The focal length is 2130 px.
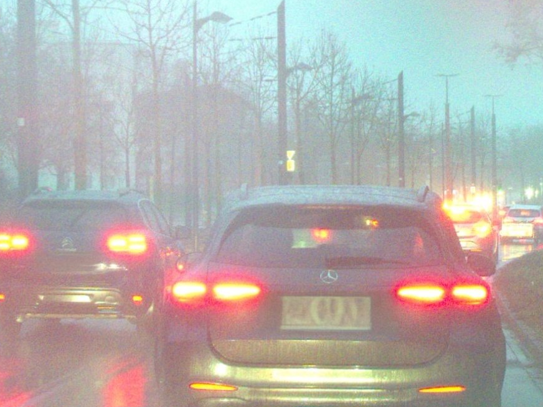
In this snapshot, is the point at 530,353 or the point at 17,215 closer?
the point at 530,353

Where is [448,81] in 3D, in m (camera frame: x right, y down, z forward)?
(0.87, -0.59, 10.45)

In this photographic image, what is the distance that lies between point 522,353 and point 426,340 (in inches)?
18.7

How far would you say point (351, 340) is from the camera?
10.5m

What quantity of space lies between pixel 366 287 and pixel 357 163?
24.0 inches

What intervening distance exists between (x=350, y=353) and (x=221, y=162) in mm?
1133

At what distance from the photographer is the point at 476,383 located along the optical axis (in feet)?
34.2

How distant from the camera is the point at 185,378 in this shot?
10.5m

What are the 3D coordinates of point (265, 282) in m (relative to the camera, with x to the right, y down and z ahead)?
(-0.03, 0.39, 10.54)

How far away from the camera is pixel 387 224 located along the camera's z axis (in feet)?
34.5

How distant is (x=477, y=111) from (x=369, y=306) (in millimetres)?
1091

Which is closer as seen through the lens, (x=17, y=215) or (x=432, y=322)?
(x=432, y=322)

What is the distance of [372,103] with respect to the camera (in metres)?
10.5

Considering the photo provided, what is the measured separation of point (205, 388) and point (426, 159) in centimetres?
156

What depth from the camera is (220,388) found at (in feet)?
34.4

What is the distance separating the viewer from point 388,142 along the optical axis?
34.5 ft

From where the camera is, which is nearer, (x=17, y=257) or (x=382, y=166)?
(x=382, y=166)

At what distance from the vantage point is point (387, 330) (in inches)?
413

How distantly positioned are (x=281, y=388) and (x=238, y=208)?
0.91 m

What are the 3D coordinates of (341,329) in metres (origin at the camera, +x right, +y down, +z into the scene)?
(0.35, 0.62, 10.50)

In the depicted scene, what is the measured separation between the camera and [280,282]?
414 inches
